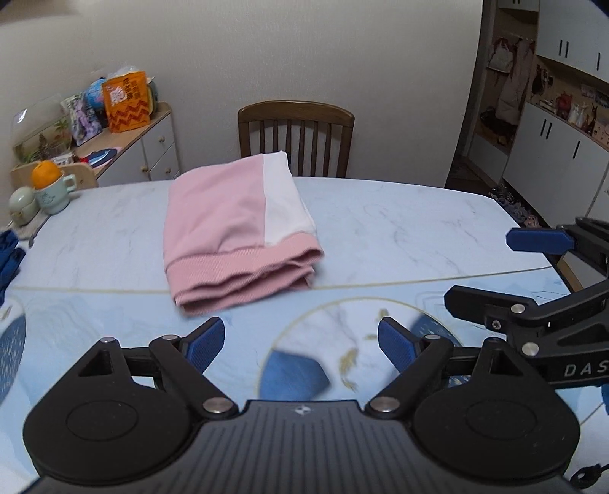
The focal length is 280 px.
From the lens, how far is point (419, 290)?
0.369 m

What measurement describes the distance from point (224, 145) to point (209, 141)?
0.225 feet

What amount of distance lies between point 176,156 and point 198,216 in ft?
2.756

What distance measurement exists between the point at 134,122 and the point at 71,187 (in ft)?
1.386

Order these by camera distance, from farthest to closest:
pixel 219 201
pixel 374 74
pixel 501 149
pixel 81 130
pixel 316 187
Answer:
1. pixel 501 149
2. pixel 374 74
3. pixel 81 130
4. pixel 316 187
5. pixel 219 201

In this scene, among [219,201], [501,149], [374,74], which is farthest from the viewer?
[501,149]

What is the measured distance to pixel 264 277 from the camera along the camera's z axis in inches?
14.04

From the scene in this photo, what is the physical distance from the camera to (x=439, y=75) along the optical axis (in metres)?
0.911

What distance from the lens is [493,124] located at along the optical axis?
83.19 inches

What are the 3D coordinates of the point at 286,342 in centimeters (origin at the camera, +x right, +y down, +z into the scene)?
(-1.9, 10.0, 30.6)

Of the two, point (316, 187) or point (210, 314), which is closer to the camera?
point (210, 314)

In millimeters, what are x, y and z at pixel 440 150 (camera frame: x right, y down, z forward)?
(634, -470, 1149)

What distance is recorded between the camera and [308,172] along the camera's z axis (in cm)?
117.2

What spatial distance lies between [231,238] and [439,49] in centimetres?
112.5

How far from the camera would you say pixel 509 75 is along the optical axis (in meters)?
1.712

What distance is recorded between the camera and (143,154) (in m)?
0.776

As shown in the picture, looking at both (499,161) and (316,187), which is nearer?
(316,187)

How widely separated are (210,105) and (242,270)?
2.972 feet

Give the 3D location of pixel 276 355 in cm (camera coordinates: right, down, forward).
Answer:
(-2.9, 11.1, 29.3)

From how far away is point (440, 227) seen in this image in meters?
0.480

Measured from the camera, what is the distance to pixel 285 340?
30.7cm

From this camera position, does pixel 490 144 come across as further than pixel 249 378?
Yes

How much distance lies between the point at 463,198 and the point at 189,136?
101.4 centimetres
